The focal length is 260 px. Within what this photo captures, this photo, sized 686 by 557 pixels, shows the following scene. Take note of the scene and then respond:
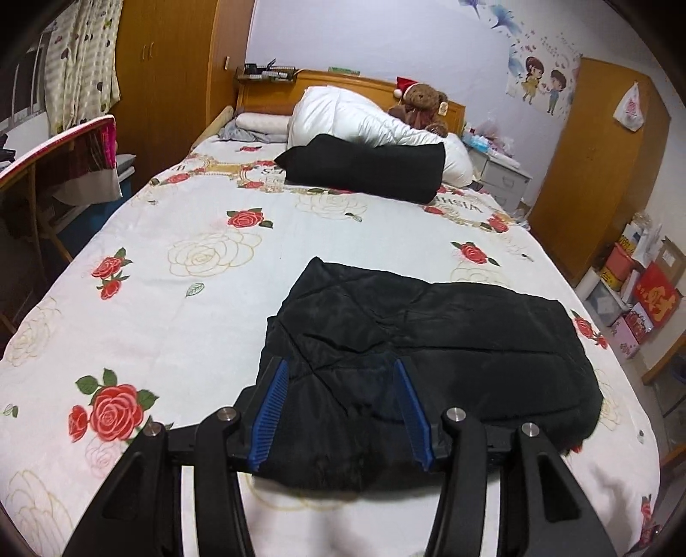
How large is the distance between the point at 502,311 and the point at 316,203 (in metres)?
0.554

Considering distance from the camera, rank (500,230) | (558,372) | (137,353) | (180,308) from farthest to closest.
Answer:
(500,230) > (180,308) > (137,353) > (558,372)

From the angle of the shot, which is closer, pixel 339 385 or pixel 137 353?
pixel 339 385

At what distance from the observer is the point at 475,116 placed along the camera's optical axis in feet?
4.402

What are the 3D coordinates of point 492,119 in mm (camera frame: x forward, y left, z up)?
(1304, -1072, 1220)

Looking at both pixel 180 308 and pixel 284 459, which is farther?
pixel 180 308

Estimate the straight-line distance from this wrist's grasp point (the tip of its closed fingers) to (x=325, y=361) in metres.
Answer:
0.124

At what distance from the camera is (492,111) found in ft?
4.276

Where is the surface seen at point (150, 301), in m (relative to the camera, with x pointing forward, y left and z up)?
(0.360, 0.314, -0.013)

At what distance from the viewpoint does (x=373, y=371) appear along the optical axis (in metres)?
0.236

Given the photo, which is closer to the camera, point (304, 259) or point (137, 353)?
point (137, 353)

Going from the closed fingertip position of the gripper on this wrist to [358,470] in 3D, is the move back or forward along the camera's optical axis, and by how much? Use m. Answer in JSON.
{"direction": "forward", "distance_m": 0.062}

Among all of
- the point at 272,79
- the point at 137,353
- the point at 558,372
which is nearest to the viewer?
the point at 558,372

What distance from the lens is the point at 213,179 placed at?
0.758 m

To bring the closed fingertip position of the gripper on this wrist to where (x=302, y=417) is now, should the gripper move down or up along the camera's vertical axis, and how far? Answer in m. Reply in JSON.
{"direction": "down", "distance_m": 0.078}

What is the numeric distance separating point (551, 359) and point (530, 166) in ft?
7.186

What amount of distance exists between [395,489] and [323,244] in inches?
18.39

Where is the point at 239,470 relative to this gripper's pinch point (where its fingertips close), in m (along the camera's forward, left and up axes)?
(-0.071, 0.028, -0.015)

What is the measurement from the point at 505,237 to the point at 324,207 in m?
0.635

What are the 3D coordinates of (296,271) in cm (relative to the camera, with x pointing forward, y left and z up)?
(46.7, 7.6, 4.0)

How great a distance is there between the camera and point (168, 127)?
0.955 meters

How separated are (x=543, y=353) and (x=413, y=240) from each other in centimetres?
43.7

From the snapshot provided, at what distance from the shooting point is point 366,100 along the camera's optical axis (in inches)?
41.79

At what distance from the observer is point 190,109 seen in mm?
920

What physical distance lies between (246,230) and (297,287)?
0.317 m

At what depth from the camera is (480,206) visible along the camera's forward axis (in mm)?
961

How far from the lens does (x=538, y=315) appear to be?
0.302 metres
